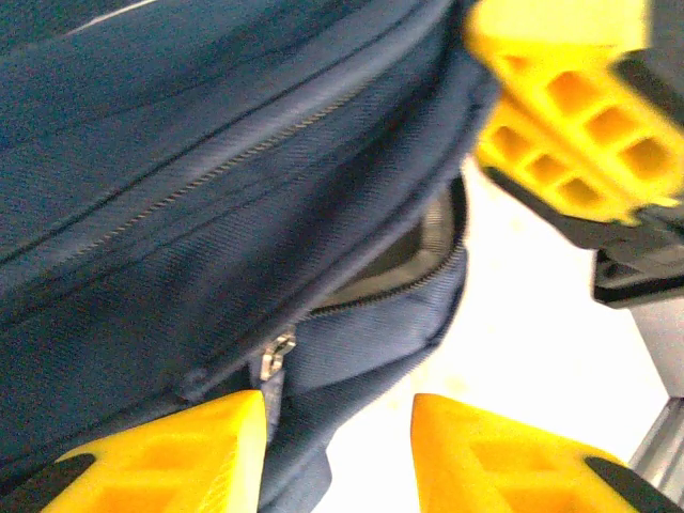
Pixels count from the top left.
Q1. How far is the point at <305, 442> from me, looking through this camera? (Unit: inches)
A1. 5.3 inches

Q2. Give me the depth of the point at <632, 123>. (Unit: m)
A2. 0.092 meters

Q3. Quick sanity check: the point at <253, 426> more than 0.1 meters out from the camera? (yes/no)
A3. No

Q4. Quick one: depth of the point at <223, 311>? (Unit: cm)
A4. 11.0 centimeters

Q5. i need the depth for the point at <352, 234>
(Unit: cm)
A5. 10.5 centimeters

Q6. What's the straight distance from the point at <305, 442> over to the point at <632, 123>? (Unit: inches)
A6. 4.9 inches

